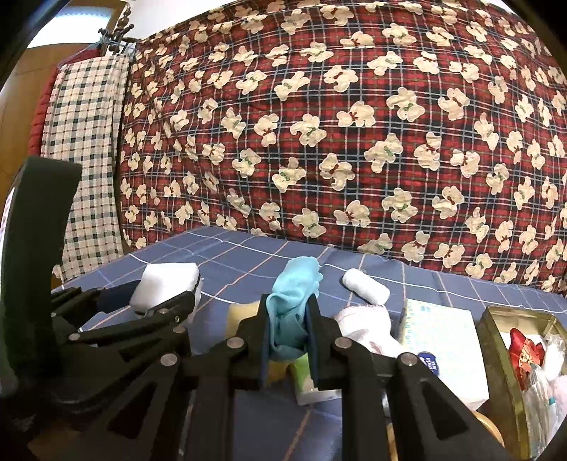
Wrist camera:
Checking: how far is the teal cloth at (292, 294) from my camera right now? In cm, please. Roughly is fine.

Roughly 11 centimeters from the viewpoint.

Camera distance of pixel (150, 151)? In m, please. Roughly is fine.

It's roughly 0.63 meters from the lens.

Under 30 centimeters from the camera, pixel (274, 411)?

Yep

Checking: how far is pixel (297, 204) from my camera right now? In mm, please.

Roughly 473 millimeters.

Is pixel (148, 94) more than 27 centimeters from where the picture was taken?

Yep

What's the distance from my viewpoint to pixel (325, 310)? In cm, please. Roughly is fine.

Close to 28 centimeters.

